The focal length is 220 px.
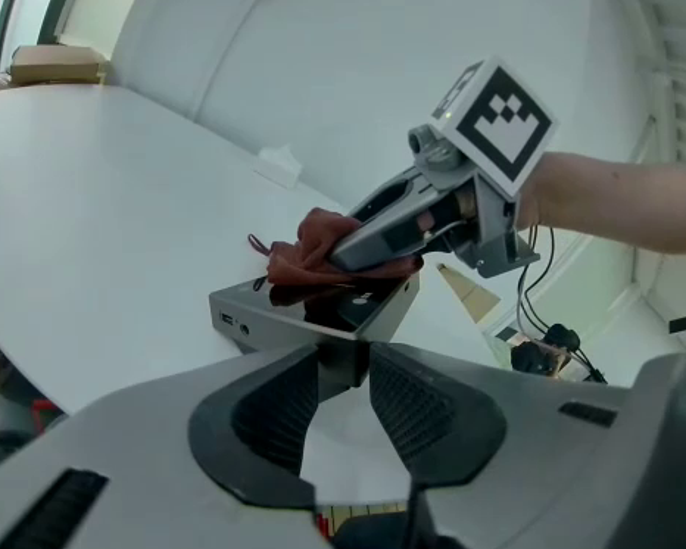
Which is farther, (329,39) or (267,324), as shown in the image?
(329,39)

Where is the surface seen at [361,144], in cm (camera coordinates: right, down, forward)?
(5.5, -37.3, 57.1)

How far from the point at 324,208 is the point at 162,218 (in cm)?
36.3

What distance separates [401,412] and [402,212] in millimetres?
117

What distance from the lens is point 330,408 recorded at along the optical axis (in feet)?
0.584

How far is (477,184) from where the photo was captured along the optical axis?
0.377 ft

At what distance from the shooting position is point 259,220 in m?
0.317

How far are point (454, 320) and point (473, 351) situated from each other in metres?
0.076

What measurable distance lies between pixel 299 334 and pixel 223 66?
71.3cm

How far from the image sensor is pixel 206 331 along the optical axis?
16.3 cm

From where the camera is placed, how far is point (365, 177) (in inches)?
24.90

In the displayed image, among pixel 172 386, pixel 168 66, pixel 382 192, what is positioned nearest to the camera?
pixel 172 386

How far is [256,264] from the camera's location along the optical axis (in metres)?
0.252

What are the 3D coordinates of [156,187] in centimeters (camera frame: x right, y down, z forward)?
(-24.8, -10.7, 22.6)

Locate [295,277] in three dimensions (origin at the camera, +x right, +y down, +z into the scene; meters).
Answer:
(-0.037, 0.003, 0.173)

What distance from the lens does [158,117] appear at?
1.144ft

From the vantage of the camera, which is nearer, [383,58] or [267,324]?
[267,324]

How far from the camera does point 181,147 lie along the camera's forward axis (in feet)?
1.064

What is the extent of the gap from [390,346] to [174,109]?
0.798 meters

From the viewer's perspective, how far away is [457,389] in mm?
71

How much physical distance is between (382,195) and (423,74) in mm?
574

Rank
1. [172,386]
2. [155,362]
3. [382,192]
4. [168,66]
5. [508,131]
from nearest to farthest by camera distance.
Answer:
1. [172,386]
2. [508,131]
3. [155,362]
4. [382,192]
5. [168,66]

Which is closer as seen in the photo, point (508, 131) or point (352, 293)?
point (508, 131)
